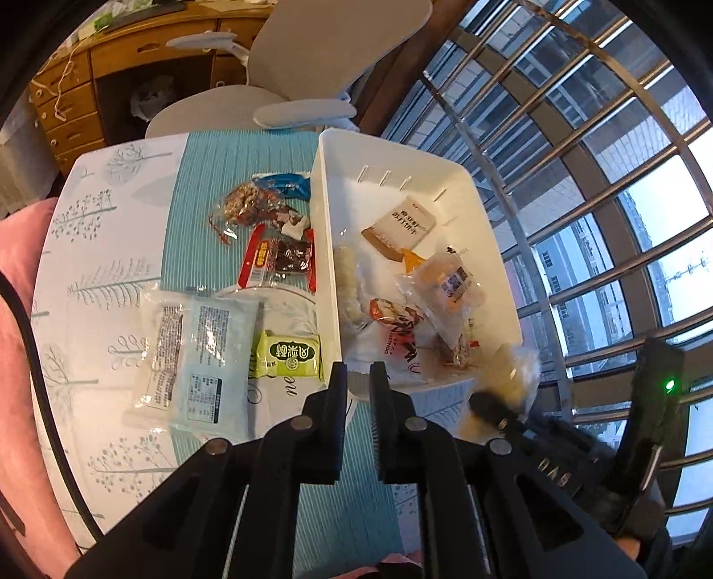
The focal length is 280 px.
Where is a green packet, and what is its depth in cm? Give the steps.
Location: (278, 354)
Edges: (284, 375), (286, 336)
Size in pixels = sqrt((286 - 284)**2 + (375 - 336)**2) = 39 px
Physical size ~ 4.0 cm
Depth = focal length * physical size / size in pixels = 280 * 4.0 / 39 = 28.7 cm
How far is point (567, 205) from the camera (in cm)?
142.0
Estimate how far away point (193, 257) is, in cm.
27.6
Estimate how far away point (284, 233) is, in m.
0.276
